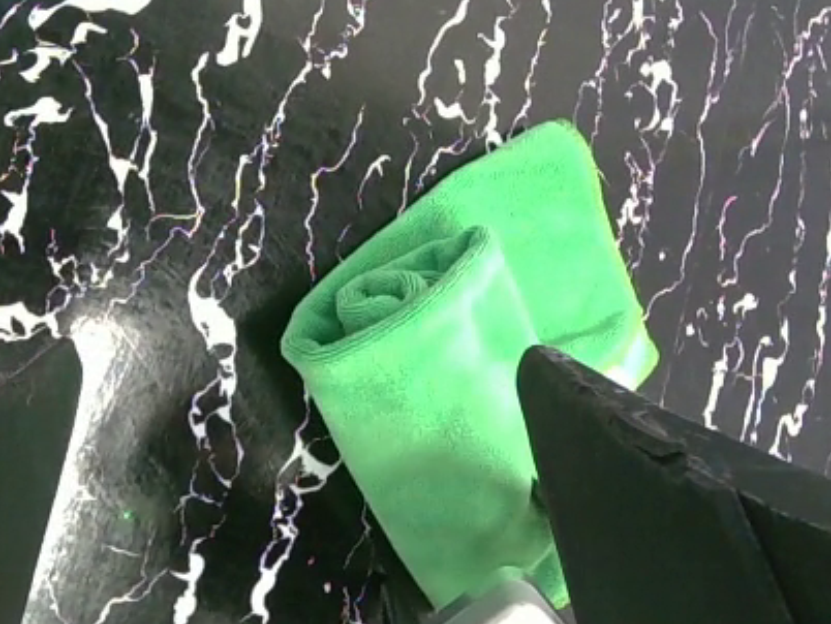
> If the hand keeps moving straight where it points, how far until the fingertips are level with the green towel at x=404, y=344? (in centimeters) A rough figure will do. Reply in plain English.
Ignoring sideways offset, the green towel at x=404, y=344 is ahead of the fingertips along the approach axis by 8 centimeters.
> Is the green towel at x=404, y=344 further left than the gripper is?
no
